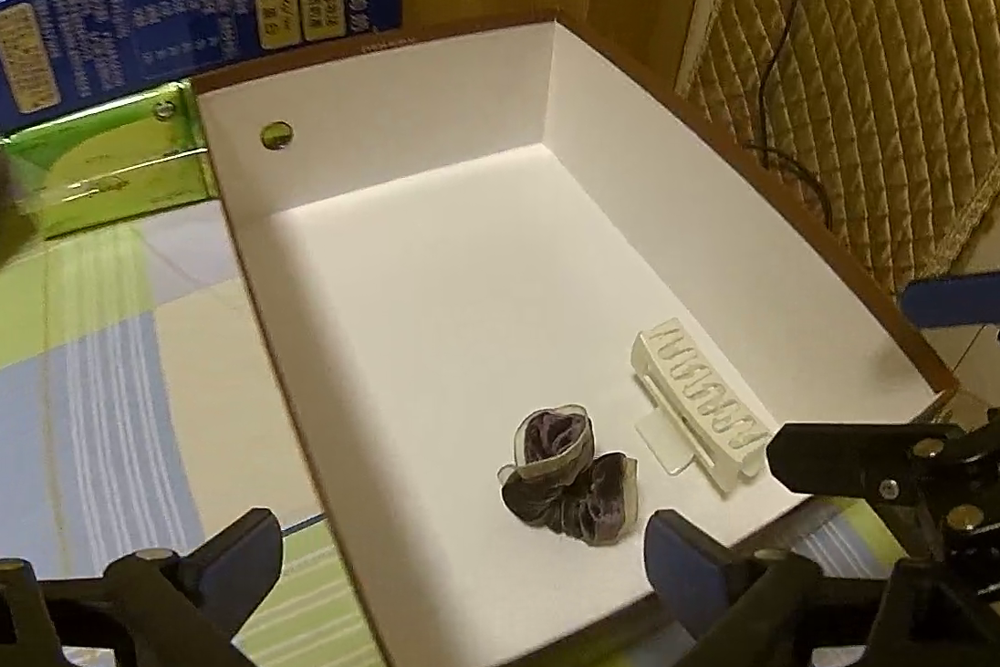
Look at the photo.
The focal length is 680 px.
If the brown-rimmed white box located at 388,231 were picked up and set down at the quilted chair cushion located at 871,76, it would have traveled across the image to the right.
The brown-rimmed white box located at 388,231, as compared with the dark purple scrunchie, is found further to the left in the image.
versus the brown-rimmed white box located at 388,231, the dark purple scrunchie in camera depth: closer
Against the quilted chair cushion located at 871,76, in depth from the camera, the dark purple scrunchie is closer.
